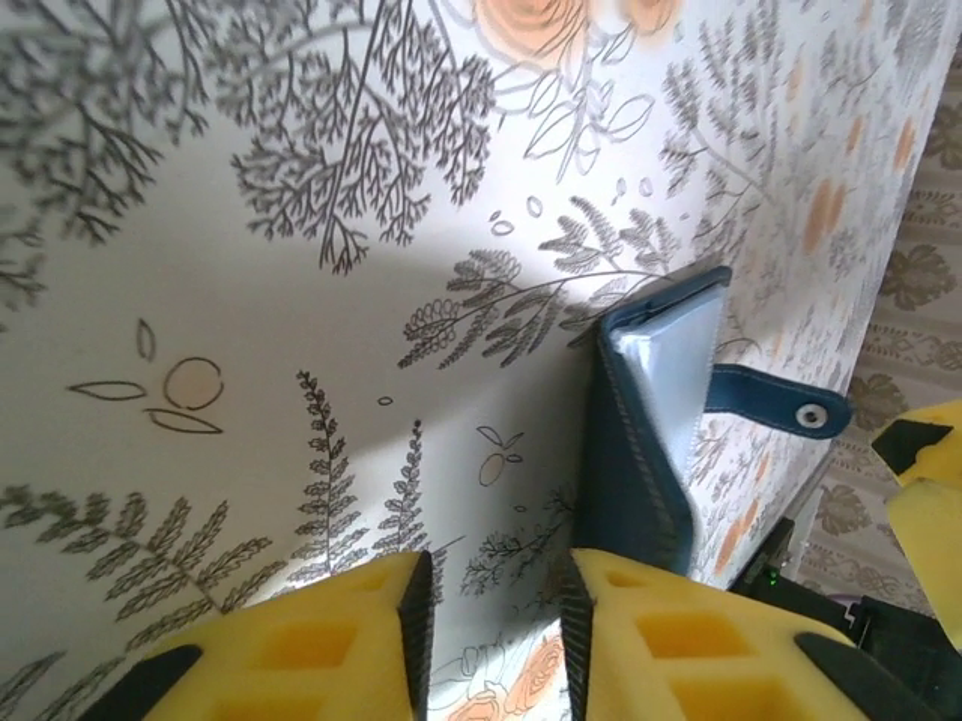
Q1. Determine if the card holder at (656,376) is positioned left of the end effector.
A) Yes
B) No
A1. B

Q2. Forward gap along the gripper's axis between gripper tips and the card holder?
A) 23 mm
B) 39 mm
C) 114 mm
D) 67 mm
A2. D

